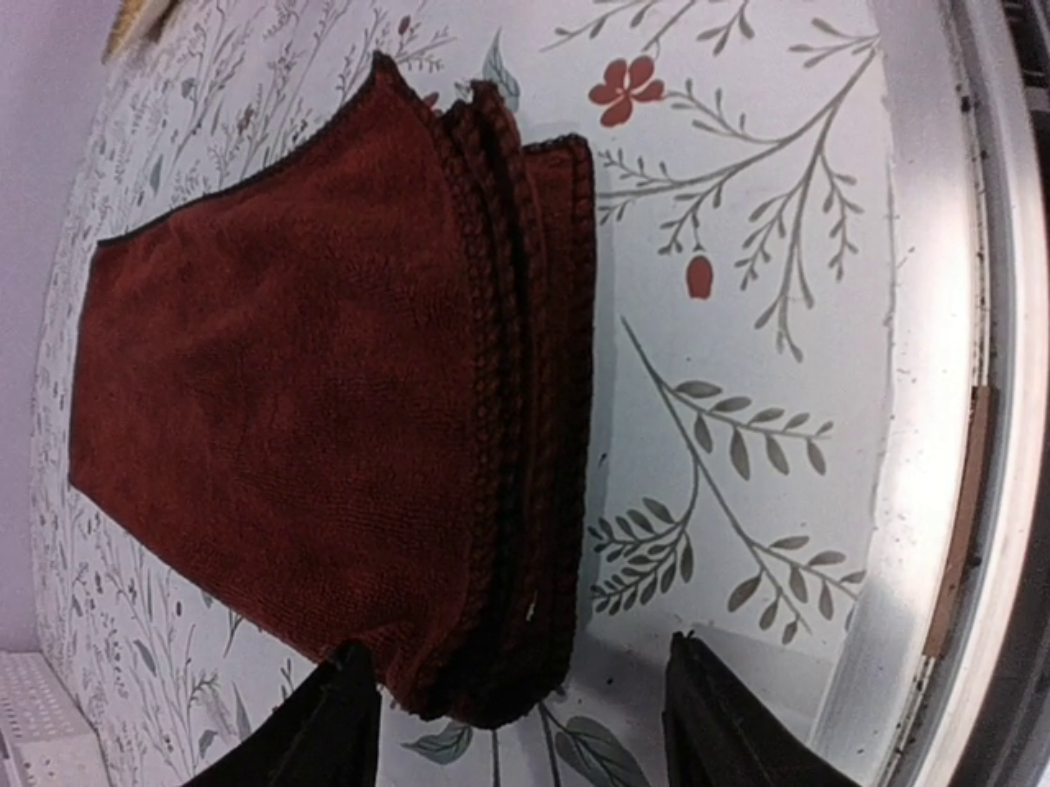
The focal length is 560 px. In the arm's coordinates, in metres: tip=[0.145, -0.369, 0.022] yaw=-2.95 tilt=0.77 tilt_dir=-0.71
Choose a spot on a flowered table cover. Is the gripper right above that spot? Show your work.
Flowered table cover: at (730, 115)
Going straight down, the gripper lands at: (542, 656)
Error right in the image ~ 0.041 m
Error up in the image ~ 0.106 m
Image right, in the arm's axes = (cos(yaw), sin(yaw)) = (cos(-2.95), sin(-2.95)) = (-0.982, -0.190)
Image up, in the arm's axes = (-sin(yaw), cos(yaw)) = (0.190, -0.982)
Move = error right * image right + error up * image up = 0.041 * (-0.982, -0.190) + 0.106 * (0.190, -0.982) = (-0.020, -0.112) m
New position = tip + move = (0.145, -0.369) + (-0.020, -0.112) = (0.125, -0.481) m
Length of the move = sqrt((-0.020)**2 + (-0.112)**2) = 0.114 m
Lined up (within 0.02 m)? 0.114 >= 0.02, so no
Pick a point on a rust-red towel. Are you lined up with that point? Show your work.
Rust-red towel: at (333, 381)
Going straight down, the gripper lands at: (542, 656)
Error right in the image ~ -0.055 m
Error up in the image ~ 0.058 m
Image right, in the arm's axes = (cos(yaw), sin(yaw)) = (cos(-2.95), sin(-2.95)) = (-0.982, -0.190)
Image up, in the arm's axes = (-sin(yaw), cos(yaw)) = (0.190, -0.982)
Move = error right * image right + error up * image up = -0.055 * (-0.982, -0.190) + 0.058 * (0.190, -0.982) = (0.065, -0.047) m
New position = tip + move = (0.145, -0.369) + (0.065, -0.047) = (0.210, -0.416) m
Length of the move = sqrt(0.065**2 + (-0.047)**2) = 0.080 m
Lined up (within 0.02 m)? 0.080 >= 0.02, so no
